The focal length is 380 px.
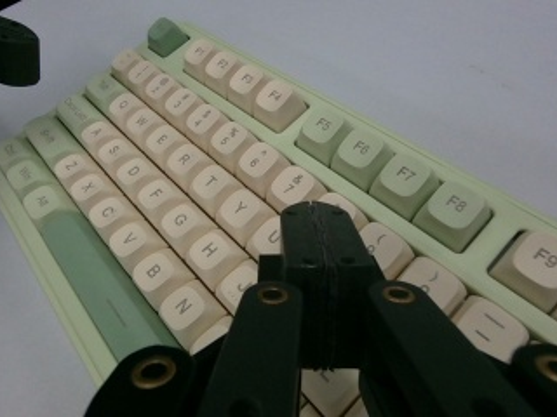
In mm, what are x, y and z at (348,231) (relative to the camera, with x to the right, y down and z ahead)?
(17, 6, 90)

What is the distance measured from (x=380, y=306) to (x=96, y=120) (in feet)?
0.57

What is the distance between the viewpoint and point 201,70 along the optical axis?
7.41 inches

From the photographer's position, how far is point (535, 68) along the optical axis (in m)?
0.20

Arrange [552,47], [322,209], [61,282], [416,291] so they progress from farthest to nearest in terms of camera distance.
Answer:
[552,47] > [61,282] > [322,209] > [416,291]

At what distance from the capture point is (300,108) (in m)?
0.16

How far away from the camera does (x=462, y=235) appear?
0.384 ft

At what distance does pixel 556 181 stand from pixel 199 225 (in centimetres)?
14.9

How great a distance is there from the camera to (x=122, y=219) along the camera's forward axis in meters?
0.15

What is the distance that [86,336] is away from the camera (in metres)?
0.13

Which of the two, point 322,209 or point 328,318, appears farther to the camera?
point 322,209

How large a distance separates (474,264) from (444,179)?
29 millimetres

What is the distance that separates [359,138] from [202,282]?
0.08m

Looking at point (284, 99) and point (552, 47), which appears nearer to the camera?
point (284, 99)

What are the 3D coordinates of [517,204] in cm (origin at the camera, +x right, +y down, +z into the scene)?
(7.8, -0.1, 12.4)

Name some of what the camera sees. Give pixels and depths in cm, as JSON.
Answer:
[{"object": "keyboard", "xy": [173, 174], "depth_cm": 15.9}]

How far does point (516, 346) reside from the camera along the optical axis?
9.7 cm

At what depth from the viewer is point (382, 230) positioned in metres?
0.12
